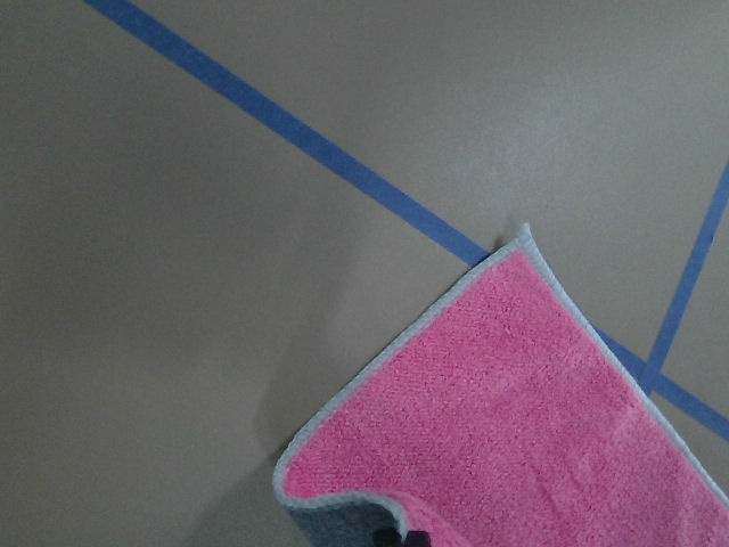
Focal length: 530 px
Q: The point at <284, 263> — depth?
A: 0.215 m.
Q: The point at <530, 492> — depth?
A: 0.243 m.
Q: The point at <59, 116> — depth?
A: 0.192 m.
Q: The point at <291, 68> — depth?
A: 0.218 m.
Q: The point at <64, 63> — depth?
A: 0.193 m.
